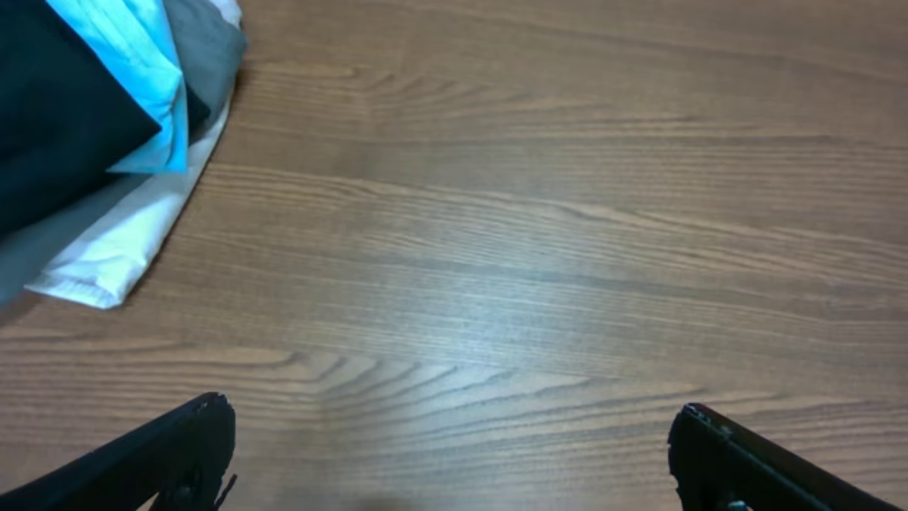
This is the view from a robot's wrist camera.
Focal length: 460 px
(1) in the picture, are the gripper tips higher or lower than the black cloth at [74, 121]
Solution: lower
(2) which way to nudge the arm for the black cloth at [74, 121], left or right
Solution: left
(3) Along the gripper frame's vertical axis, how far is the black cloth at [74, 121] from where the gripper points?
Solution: 25 millimeters up
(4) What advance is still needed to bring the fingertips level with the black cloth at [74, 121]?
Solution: approx. 211 millimeters
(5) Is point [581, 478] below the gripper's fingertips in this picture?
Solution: yes
